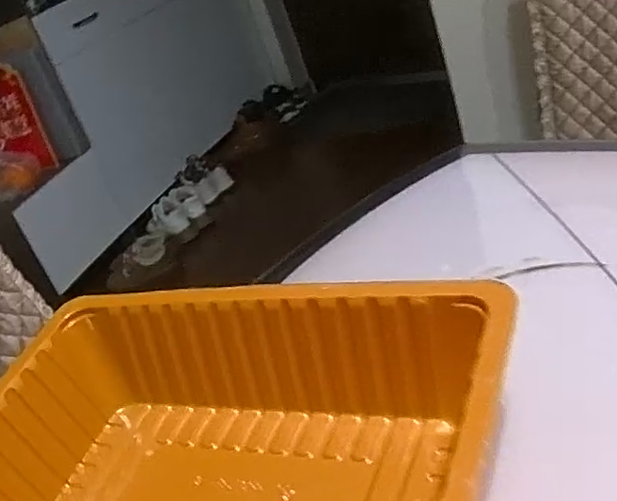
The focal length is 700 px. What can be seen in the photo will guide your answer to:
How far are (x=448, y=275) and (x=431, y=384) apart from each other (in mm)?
127

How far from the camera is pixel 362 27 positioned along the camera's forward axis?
305.3cm

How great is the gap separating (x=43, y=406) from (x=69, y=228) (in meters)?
1.89

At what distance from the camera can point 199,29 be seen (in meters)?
2.76

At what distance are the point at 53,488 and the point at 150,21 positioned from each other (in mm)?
2393

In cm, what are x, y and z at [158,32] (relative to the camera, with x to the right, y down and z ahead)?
(-54.5, -84.6, 253.7)

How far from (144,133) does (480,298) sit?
2.31 meters

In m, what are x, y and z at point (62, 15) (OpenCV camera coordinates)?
(-0.776, -0.808, 2.128)

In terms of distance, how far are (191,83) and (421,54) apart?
3.279ft

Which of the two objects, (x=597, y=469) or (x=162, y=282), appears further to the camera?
(x=162, y=282)

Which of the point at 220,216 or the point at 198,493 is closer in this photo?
the point at 198,493

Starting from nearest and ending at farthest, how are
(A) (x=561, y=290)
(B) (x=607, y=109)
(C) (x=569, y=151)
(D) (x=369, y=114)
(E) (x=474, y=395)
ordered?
(E) (x=474, y=395)
(A) (x=561, y=290)
(C) (x=569, y=151)
(B) (x=607, y=109)
(D) (x=369, y=114)

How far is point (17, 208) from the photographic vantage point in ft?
6.52

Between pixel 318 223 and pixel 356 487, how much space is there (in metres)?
1.91

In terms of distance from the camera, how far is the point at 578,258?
0.43m

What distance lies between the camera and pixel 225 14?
290.3 centimetres

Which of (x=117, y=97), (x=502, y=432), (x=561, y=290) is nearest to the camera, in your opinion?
(x=502, y=432)

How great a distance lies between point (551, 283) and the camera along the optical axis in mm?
410

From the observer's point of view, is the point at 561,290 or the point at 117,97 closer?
the point at 561,290

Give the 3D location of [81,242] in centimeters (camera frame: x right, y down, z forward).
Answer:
(-72.4, -4.7, 218.9)

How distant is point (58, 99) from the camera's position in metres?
2.12

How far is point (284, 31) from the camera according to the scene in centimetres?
317.8

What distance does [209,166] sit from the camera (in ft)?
8.74
